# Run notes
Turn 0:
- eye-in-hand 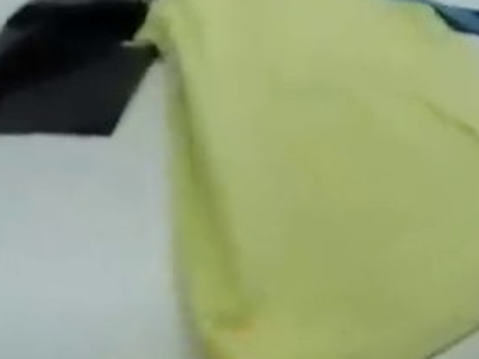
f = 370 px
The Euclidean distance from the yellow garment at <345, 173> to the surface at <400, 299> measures 2.8 inches.
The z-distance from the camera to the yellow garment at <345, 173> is 7.5 inches.
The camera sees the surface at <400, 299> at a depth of 5.9 inches.
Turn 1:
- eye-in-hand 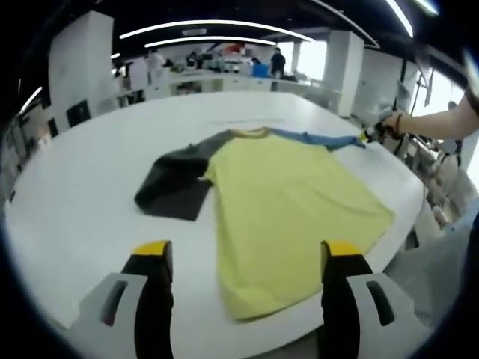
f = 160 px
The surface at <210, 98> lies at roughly 31.3 inches from the camera.
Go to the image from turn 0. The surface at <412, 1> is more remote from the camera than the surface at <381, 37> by 3.7 inches.
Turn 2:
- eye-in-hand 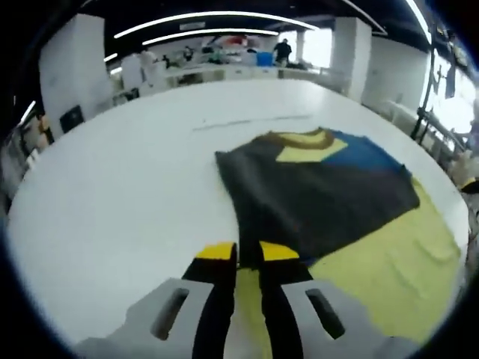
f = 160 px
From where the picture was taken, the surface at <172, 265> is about 4.3 inches away.
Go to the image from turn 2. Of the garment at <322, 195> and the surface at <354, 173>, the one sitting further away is the surface at <354, 173>.
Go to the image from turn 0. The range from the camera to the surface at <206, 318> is 5.3 inches.
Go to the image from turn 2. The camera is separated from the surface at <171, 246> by 4.9 inches.
